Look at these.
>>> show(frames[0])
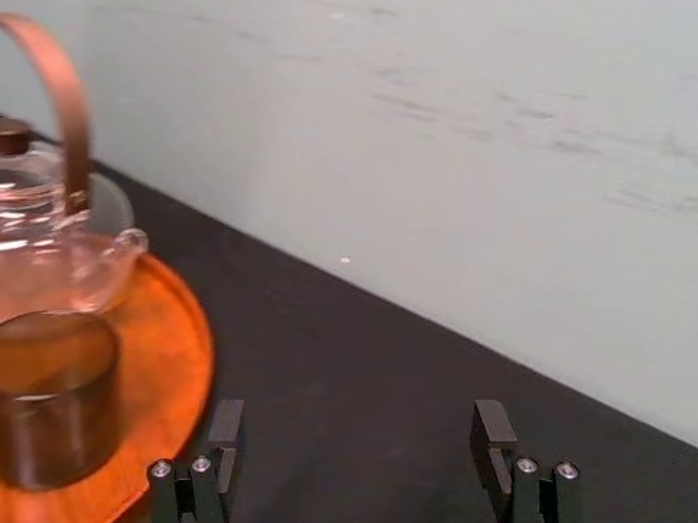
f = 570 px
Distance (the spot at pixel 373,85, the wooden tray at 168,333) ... 235 mm
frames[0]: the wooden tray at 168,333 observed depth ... 385 mm
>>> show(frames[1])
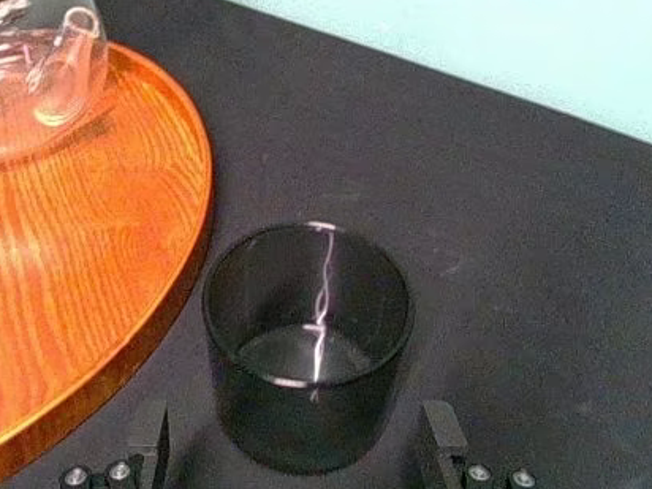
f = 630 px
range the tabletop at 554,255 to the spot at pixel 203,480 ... 182 mm
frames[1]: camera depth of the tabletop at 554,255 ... 290 mm
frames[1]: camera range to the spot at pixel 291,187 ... 317 mm
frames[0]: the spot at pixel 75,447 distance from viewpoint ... 263 mm
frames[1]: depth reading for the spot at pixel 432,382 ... 242 mm
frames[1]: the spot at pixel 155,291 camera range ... 260 mm
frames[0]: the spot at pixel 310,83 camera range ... 454 mm
